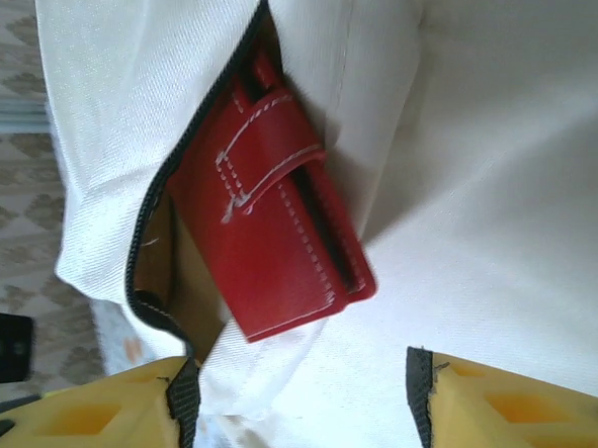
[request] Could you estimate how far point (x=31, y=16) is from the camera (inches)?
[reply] 20.6 inches
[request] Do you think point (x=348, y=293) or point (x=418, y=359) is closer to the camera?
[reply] point (x=418, y=359)
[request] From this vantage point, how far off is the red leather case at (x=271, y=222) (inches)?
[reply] 4.9 inches
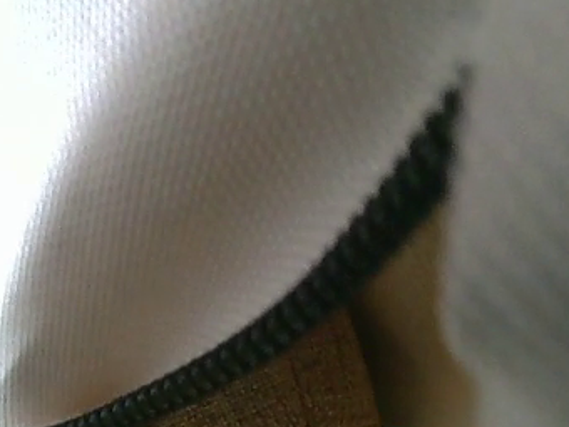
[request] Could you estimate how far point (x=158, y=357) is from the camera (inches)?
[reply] 2.8 inches
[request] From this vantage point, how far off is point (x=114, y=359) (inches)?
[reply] 2.9 inches
